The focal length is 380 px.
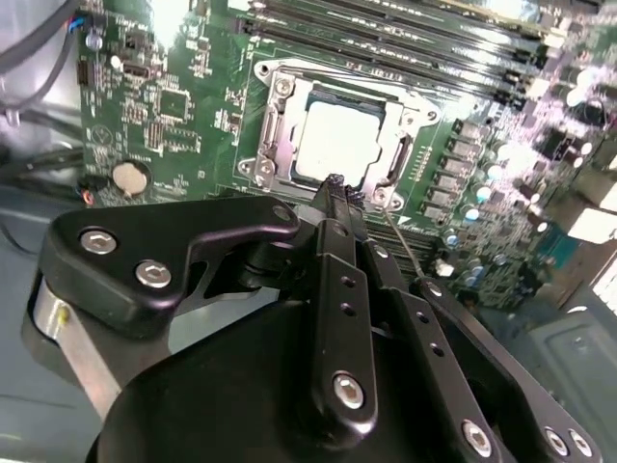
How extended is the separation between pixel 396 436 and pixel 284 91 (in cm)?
17.3

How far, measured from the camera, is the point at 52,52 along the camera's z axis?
21.1 cm

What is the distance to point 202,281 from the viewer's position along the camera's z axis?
9.6cm

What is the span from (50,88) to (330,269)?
222mm

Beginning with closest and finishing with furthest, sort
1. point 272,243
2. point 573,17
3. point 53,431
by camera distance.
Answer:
point 272,243 < point 53,431 < point 573,17

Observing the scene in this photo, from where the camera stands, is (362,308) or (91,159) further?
(91,159)

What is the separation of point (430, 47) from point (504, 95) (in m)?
0.05

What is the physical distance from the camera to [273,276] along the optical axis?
0.364 ft

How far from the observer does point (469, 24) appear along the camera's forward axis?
0.18 m

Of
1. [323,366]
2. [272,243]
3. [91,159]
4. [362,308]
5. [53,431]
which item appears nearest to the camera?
[323,366]

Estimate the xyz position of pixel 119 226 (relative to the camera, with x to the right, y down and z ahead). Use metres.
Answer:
(-0.038, -0.001, 0.077)

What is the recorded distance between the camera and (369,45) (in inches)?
7.49

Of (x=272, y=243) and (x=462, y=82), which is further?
(x=462, y=82)

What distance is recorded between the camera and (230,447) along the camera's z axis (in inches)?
2.14

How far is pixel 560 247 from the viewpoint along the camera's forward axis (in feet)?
0.79

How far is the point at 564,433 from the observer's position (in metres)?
0.08

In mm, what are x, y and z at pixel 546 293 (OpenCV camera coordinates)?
(150, 40, 237)

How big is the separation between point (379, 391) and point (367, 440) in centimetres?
1.2

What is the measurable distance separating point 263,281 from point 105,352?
0.163ft

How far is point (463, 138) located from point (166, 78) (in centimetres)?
16.6

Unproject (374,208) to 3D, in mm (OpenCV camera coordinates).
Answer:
(42, -13, 237)

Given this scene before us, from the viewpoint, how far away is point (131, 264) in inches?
2.78

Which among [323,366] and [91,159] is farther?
[91,159]
